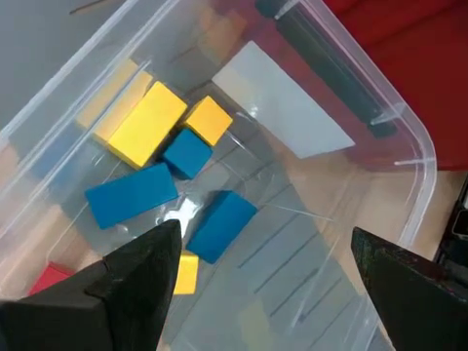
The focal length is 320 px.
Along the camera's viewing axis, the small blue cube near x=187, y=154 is 10.2in out.
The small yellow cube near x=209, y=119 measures 1.3in across.
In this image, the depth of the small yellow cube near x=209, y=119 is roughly 10.6in.
